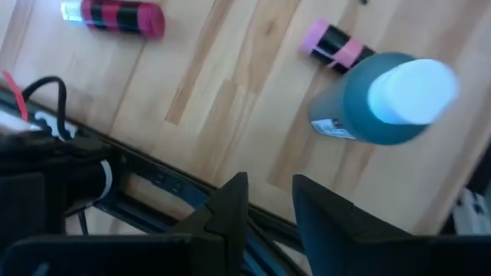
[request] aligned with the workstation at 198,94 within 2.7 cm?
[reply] No.
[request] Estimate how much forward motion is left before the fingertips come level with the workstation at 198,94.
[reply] 179 mm.
